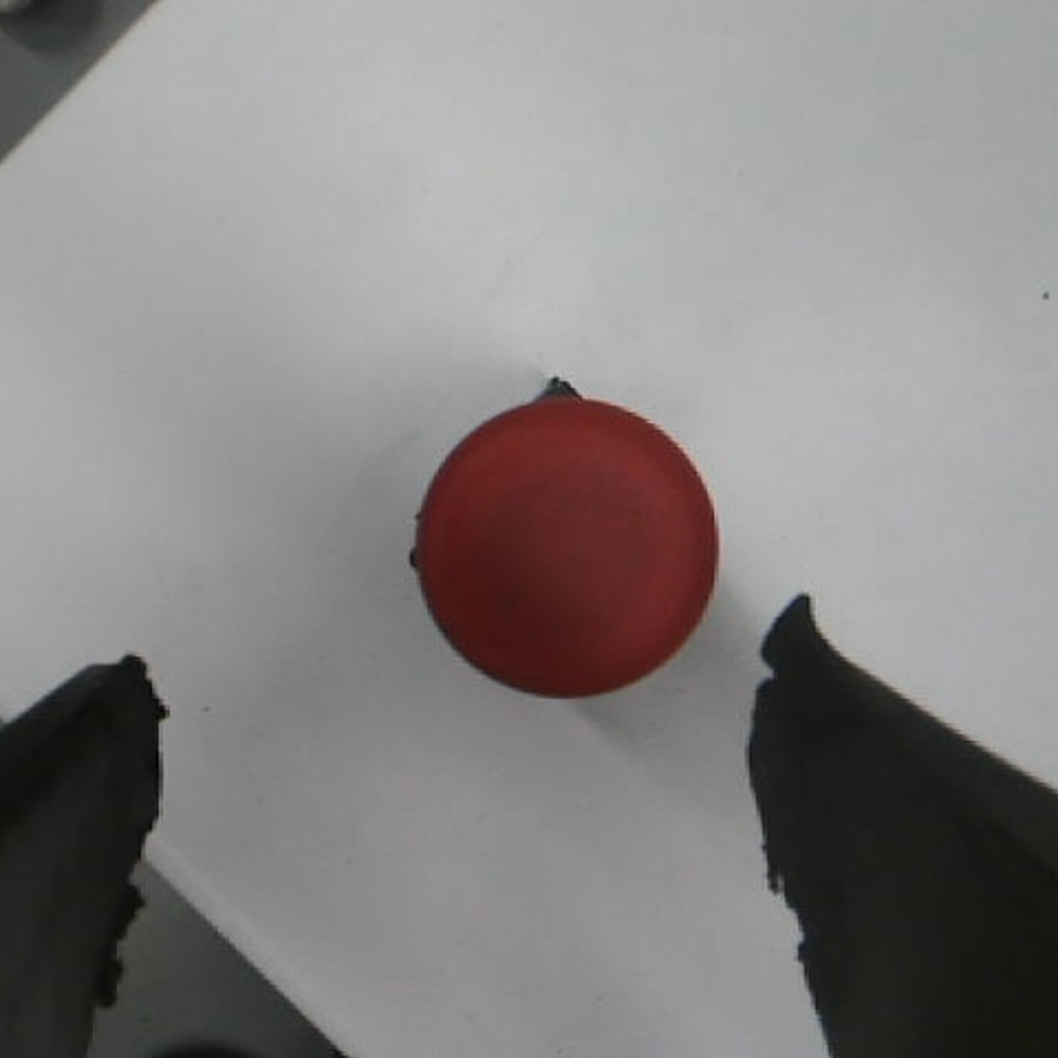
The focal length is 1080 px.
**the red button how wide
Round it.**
I'd estimate 4cm.

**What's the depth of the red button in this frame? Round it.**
Its depth is about 13cm.

